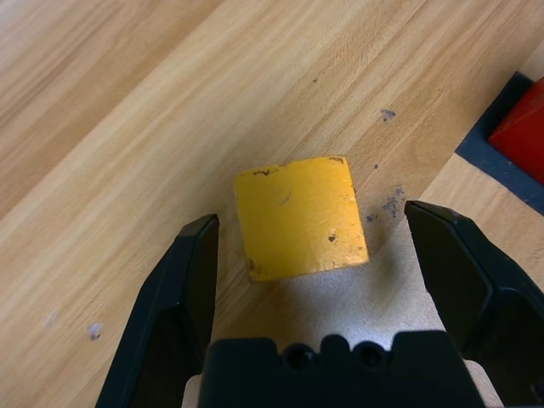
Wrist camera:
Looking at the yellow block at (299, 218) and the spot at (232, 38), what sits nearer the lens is the yellow block at (299, 218).
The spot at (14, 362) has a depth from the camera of 5.4 inches.
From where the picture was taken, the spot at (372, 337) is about 5.4 inches away.
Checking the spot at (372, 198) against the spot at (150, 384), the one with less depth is the spot at (150, 384).
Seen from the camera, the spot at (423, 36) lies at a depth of 6.5 inches.
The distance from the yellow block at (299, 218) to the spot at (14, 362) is 5.2 inches.
